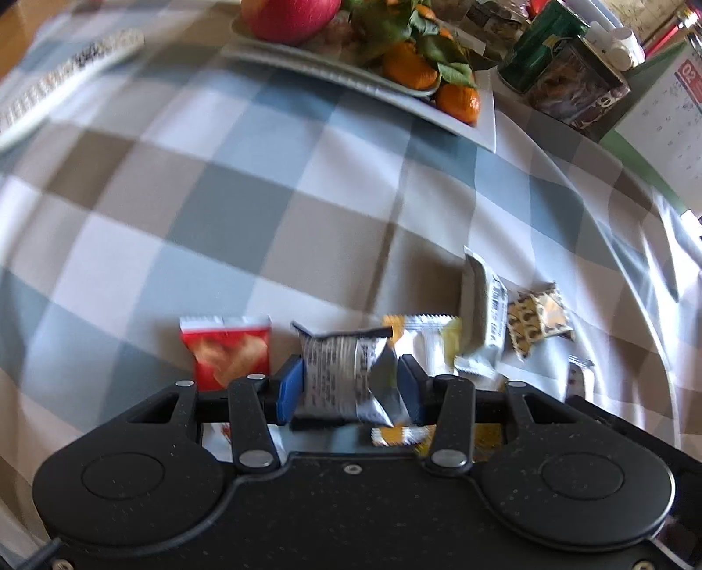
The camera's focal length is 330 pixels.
Depth reading at the white sesame crisp bar at (485, 311)?
Options: 4.6 inches | 7.3 inches | 11.6 inches | 2.9 inches
7.3 inches
What's the range from the camera to the yellow-and-silver packet at (428, 342)?
Options: 21.0 inches | 6.9 inches | 12.1 inches
6.9 inches
Which is further off, point (603, 210) or point (326, 179)?
Options: point (326, 179) | point (603, 210)
point (603, 210)
Which is the more faraway one, the brown patterned packet at (537, 322) or the red packet at (231, 353)?
Options: the brown patterned packet | the red packet
the brown patterned packet
which of the silver snack packet at (346, 376) and point (459, 399) does the camera see from farther away
Options: the silver snack packet at (346, 376) | point (459, 399)
the silver snack packet at (346, 376)
hey which is further back, point (414, 52) or point (563, 194)
Options: point (563, 194) | point (414, 52)
point (563, 194)
Camera-to-point (219, 439) range?
Options: 5.6 inches | 3.3 inches
5.6 inches
Given 4 inches, is point (516, 330) nearer the camera than that?
Options: No | Yes
No
